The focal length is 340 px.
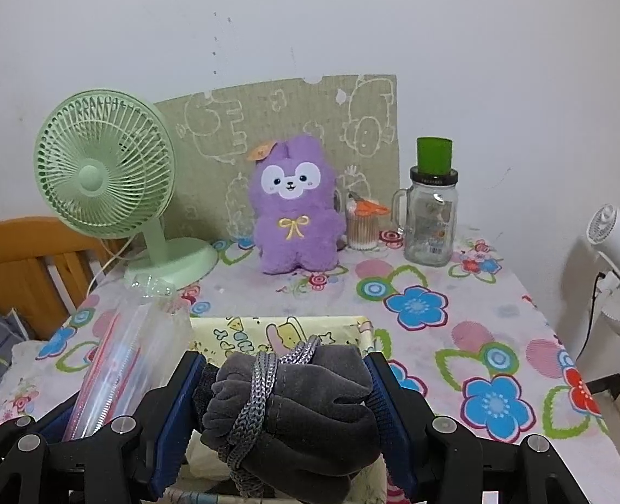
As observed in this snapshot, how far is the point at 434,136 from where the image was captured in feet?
1.780

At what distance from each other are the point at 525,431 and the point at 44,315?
3.578ft

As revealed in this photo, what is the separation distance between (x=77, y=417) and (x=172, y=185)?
1.202 feet

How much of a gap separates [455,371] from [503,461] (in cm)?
27.6

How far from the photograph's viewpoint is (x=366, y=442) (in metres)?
0.087

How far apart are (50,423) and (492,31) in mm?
719

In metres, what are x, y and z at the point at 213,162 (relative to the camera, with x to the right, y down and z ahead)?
(-0.173, -0.164, 0.579)

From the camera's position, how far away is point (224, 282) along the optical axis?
50.0 cm

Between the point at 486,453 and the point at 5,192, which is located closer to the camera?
the point at 486,453

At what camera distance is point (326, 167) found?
517 mm

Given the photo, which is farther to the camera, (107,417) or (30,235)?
(30,235)

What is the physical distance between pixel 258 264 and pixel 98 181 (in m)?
0.282

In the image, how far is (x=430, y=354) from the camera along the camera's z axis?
33.5cm

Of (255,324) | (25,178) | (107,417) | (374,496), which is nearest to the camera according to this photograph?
(107,417)

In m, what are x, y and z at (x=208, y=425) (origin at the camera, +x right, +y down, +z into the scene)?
(-0.028, 0.050, 0.084)

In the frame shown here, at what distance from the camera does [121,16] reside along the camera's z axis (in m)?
0.434

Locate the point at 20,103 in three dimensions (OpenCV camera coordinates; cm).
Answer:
(-63.9, -35.5, 48.9)

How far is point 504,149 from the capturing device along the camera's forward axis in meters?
0.540

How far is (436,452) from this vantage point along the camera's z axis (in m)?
0.067

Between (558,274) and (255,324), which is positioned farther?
(558,274)

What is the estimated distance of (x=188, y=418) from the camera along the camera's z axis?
0.086 meters

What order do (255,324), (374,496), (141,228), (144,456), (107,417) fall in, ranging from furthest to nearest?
(141,228) > (255,324) > (374,496) > (107,417) > (144,456)

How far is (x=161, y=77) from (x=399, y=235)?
0.518m
